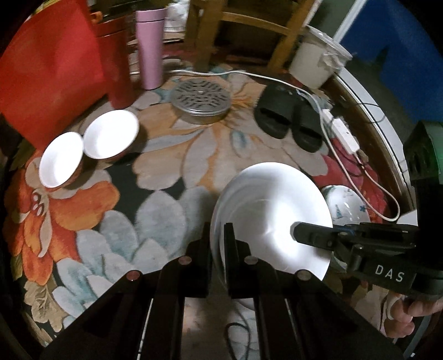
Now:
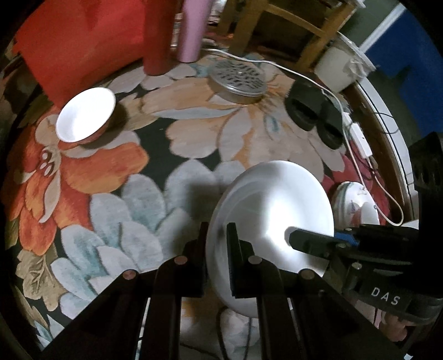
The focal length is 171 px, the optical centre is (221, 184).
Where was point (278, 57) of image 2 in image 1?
[248, 63]
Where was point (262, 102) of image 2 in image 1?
[228, 117]
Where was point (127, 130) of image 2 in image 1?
[99, 169]
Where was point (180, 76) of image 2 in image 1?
[145, 105]
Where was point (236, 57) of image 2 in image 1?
[201, 74]
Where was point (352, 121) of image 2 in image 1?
[333, 117]
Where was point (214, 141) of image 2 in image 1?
[178, 169]
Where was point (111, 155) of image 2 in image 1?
[88, 195]
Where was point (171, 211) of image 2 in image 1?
[143, 242]
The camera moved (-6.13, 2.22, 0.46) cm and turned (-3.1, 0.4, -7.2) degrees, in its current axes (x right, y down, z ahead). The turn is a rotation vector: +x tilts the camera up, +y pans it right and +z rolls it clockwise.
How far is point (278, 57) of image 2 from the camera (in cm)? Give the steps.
Match in image 1: (248, 63)
Lens distortion: too large to triangulate
Estimated depth ≈ 49.5 cm
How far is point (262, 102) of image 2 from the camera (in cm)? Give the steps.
Match in image 1: (228, 117)
Lens distortion: too large to triangulate
Estimated depth ≈ 36.0 cm
